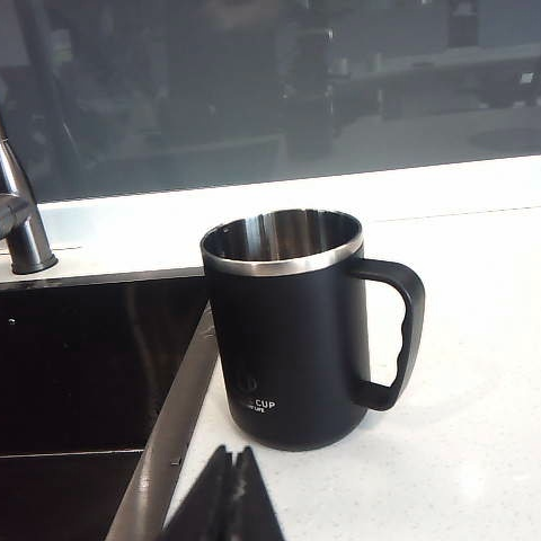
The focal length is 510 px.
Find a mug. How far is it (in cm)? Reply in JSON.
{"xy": [284, 338], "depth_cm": 24.1}
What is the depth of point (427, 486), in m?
0.242
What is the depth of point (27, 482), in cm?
52.9
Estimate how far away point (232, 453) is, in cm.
27.0
